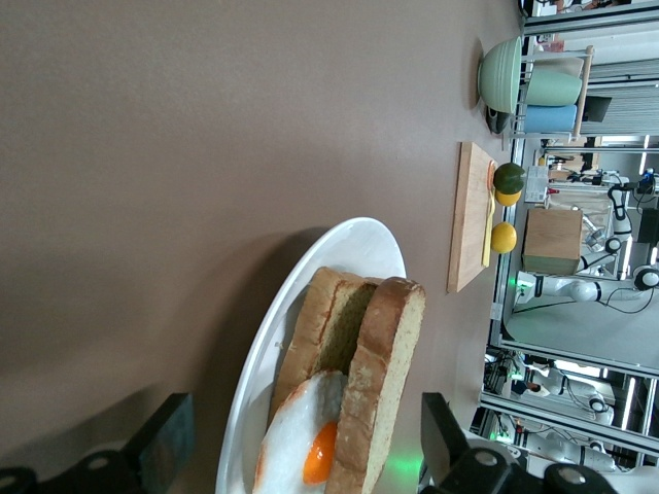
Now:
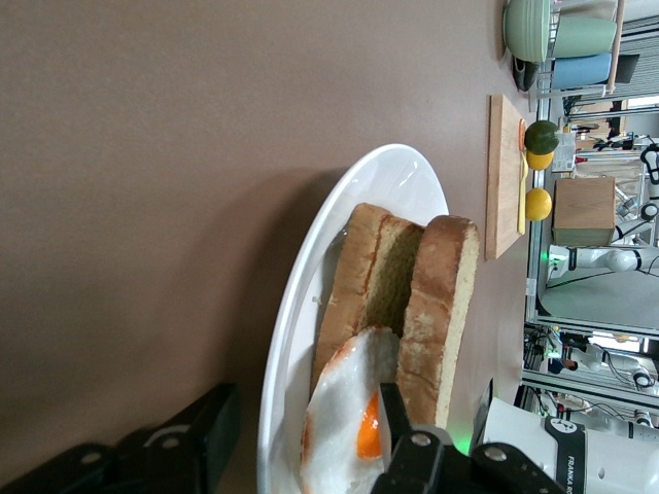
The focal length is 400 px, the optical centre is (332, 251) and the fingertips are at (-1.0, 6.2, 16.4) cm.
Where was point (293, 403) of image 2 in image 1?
[252, 431]
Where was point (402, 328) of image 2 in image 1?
[347, 376]
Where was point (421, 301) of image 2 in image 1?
[364, 355]
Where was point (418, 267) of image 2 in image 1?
[364, 327]
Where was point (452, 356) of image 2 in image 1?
[392, 398]
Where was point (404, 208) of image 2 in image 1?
[362, 264]
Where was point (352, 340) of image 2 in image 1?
[305, 383]
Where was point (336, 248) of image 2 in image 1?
[299, 300]
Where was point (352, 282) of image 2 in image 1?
[309, 333]
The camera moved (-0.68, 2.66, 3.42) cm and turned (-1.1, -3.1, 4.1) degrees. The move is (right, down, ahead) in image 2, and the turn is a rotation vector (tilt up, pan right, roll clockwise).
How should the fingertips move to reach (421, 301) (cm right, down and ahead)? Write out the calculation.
Match in image 1: (364, 355)
Lens distortion: small
Without the rotation = (364, 355) rotated by (1.1, 3.1, -4.1) degrees = (393, 344)
Shift in y = 344 - 301 = 43 px
Pixels from centre = 344 - 251 = 93 px
Depth = (focal length · move down - pixels from centre · move ahead) / shift = (400 · 2.66 - 93 · 3.42) / 43 = (1064 - 318.06) / 43 = 745.94 / 43 = 17.3 cm
Right of the camera = (x - centre x) · depth / focal length = (421 - 332) · 17.3 / 400 = 3.8 cm
Down from the camera = (y - centre y) · depth / focal length = (301 - 251) · 17.3 / 400 = 2.2 cm
From the fingertips = (right, down, depth) - fingertips = (3.8, 2.2, 17.3) - (-1.0, 6.2, 16.4) = (4.8, -4.0, 0.9) cm
Would the fingertips close on that exact spot? no
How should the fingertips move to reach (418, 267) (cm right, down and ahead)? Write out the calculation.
Match in image 1: (364, 327)
Lens distortion: small
Without the rotation = (364, 327) rotated by (1.1, 3.1, -4.1) degrees = (391, 316)
Shift in y = 316 - 267 = 49 px
Pixels from centre = 316 - 251 = 65 px
Depth = (focal length · move down - pixels from centre · move ahead) / shift = (400 · 2.66 - 65 · 3.42) / 49 = (1064 - 222.3) / 49 = 841.7 / 49 = 17.2 cm
Right of the camera = (x - centre x) · depth / focal length = (418 - 332) · 17.2 / 400 = 3.7 cm
Down from the camera = (y - centre y) · depth / focal length = (267 - 251) · 17.2 / 400 = 0.7 cm
From the fingertips = (right, down, depth) - fingertips = (3.7, 0.7, 17.2) - (-1.0, 6.2, 16.4) = (4.7, -5.5, 0.8) cm
Would the fingertips close on that exact spot? no
